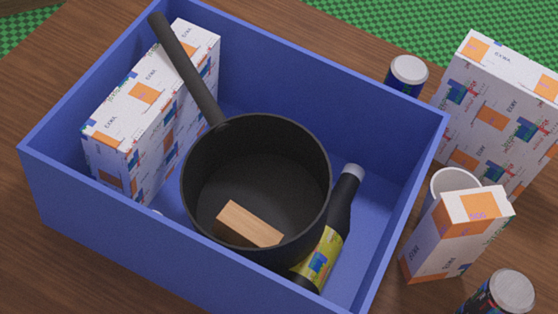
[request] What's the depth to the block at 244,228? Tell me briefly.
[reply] Around 71.9 centimetres.
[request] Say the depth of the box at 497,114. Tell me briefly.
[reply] I'd say 83.1 centimetres.
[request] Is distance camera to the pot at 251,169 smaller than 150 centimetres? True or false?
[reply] True.
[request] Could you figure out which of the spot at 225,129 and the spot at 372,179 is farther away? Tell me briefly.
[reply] I think the spot at 372,179.
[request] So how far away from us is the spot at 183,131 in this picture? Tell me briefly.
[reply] The spot at 183,131 sits about 84.5 centimetres away.
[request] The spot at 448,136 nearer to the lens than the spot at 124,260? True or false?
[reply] False.
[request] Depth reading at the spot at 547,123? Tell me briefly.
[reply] Approximately 79.6 centimetres.
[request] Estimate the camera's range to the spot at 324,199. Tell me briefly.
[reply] That's 78.1 centimetres.
